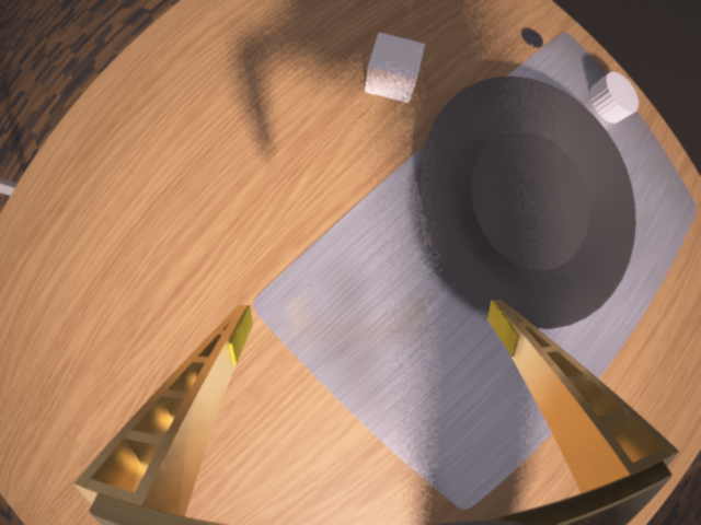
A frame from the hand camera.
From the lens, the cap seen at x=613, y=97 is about 20.9 centimetres away.
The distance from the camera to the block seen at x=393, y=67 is 20.0 centimetres.
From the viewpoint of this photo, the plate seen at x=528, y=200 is 22.5 centimetres away.
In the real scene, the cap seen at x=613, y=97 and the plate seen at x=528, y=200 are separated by 13.2 centimetres, point to point.
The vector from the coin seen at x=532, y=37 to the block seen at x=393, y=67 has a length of 16.0 centimetres.
